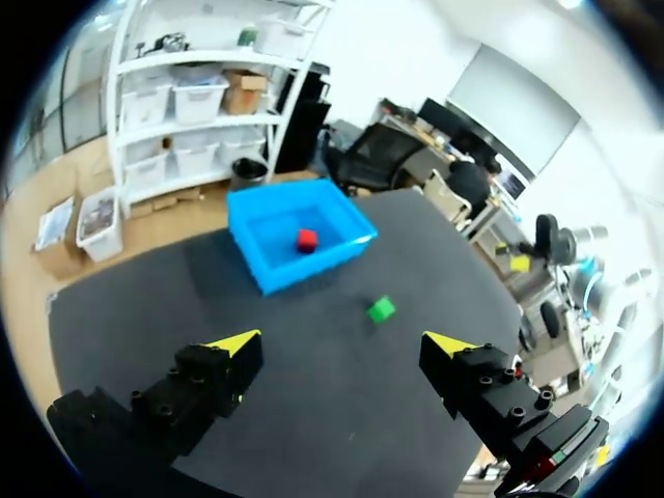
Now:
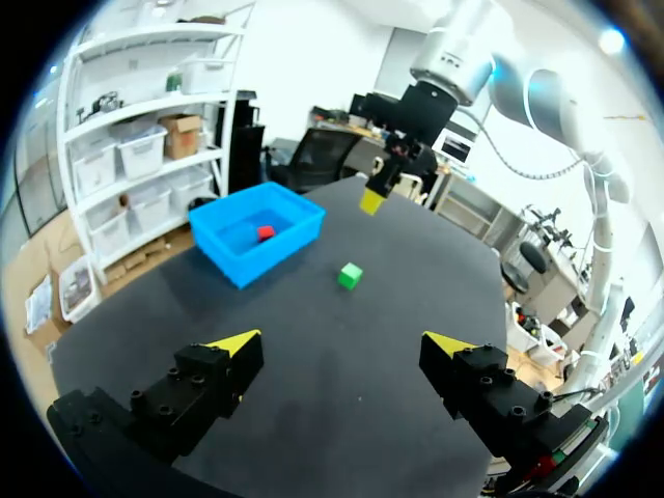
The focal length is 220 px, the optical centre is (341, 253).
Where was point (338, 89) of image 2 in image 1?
[413, 89]
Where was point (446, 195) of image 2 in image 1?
[488, 227]
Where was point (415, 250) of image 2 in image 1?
[449, 293]
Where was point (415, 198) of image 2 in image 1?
[458, 222]
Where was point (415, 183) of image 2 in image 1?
[464, 207]
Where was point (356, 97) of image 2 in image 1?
[428, 100]
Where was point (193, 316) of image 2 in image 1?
[208, 313]
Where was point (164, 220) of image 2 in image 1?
[205, 171]
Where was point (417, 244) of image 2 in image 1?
[453, 286]
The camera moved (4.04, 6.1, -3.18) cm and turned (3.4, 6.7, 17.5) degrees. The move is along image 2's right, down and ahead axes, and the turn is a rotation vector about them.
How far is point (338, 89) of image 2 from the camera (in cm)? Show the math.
Match in image 1: (413, 89)
Lens distortion: too large to triangulate
Estimated depth ≈ 233.5 cm
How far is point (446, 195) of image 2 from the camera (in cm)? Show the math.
Match in image 1: (488, 227)
Lens distortion: too large to triangulate
Estimated depth ≈ 242.8 cm
